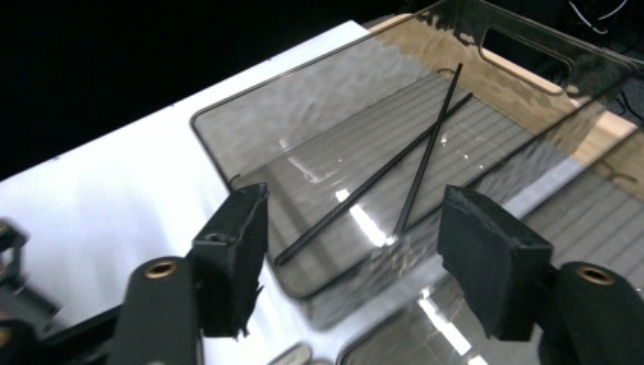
(1) Does the chopsticks at x=424, y=160 lie beyond 18 cm of the camera? (yes/no)
Solution: Yes.
(2) Find the distance between the spot at pixel x=50, y=230 and the camera. In centimetres, please.
Solution: 28.6
(3) Which is closer to the camera if you compare the spot at pixel x=330, y=67 and the spot at pixel x=436, y=212?
Solution: spot at pixel x=436, y=212
(4) Which sits further from the lens, the spot at pixel x=617, y=44 or the spot at pixel x=366, y=189?
Solution: spot at pixel x=617, y=44
(5) What's the distance to the spot at pixel x=410, y=47 from the camera position? In centimetres, please.
Solution: 30.6
